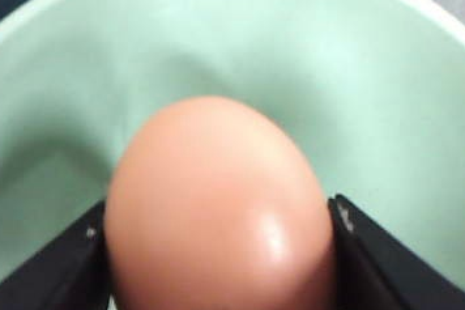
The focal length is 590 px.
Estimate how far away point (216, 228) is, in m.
0.099
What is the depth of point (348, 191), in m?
0.165
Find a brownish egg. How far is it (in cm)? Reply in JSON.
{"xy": [218, 230], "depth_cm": 9.8}
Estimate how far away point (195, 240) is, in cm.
9.8
